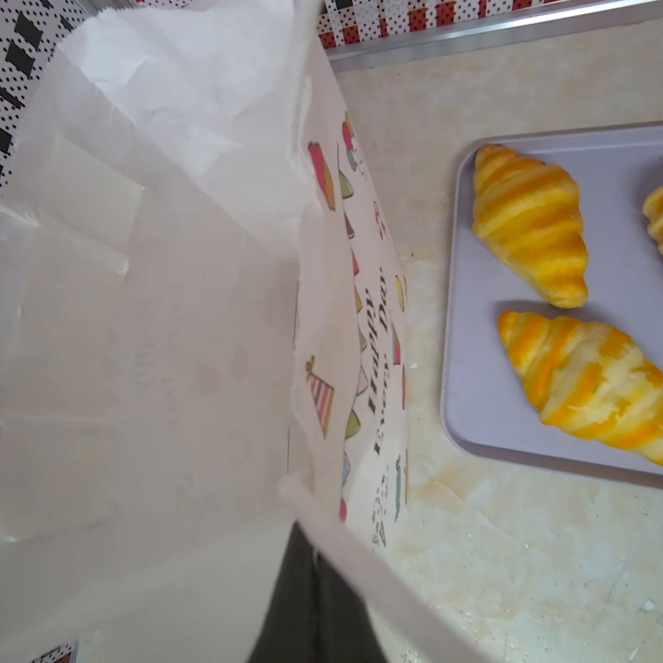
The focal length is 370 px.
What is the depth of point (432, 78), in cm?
39.9
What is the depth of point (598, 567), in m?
0.27
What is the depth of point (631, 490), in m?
0.27
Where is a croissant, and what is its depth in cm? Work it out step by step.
Pixel: (596, 392)
Edge pixels: (591, 439), (627, 336)
Span in the image = sqrt((627 - 591)^2 + (439 - 336)^2) = 109 px
Physical span ≈ 7.3 cm
Depth = focal length * physical span / span in the image = 370 * 7.3 / 109 = 24.8 cm
